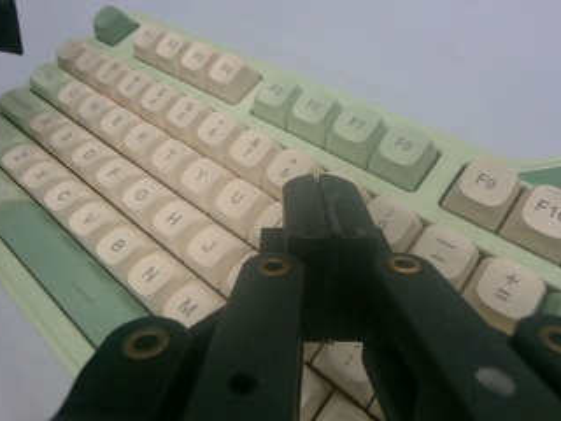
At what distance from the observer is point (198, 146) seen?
155 millimetres

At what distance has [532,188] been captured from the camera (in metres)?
0.11

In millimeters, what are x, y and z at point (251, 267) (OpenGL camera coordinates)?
(-5, -11, -73)

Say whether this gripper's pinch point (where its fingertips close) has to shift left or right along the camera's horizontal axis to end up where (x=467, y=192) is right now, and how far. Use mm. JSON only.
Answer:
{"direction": "right", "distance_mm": 46}

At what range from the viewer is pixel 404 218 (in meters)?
0.12

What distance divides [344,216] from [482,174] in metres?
0.06

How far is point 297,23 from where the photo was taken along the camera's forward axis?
246 mm

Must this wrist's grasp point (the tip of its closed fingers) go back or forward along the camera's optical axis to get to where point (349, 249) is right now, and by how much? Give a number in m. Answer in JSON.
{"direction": "back", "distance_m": 0.036}

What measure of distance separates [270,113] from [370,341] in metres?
0.10

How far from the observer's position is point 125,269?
0.421ft

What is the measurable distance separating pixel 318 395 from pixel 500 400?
6.2 cm

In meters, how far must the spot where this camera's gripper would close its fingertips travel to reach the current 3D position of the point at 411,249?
0.03

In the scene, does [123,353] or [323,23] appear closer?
[123,353]

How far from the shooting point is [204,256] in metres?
0.12

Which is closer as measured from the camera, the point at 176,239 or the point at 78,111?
the point at 176,239

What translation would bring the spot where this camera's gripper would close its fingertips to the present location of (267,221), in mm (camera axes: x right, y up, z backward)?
(-16, 3, -15)

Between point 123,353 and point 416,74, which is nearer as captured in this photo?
point 123,353

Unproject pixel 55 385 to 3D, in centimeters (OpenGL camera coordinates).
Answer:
(-8.3, -6.4, -14.1)

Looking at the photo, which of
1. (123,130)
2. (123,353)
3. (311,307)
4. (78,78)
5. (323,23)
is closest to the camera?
(123,353)

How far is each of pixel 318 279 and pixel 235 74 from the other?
11.5cm

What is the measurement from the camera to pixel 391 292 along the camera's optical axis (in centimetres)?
6.5

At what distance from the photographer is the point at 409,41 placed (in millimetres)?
219

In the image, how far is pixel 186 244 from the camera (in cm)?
13.0

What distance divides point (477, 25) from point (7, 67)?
1.012 feet

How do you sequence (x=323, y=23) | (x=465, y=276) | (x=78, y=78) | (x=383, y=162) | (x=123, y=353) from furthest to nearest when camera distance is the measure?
(x=323, y=23) → (x=78, y=78) → (x=383, y=162) → (x=465, y=276) → (x=123, y=353)

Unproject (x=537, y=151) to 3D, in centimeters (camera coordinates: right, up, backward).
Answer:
(11.3, 2.6, -16.4)

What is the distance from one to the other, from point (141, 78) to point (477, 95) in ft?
0.54
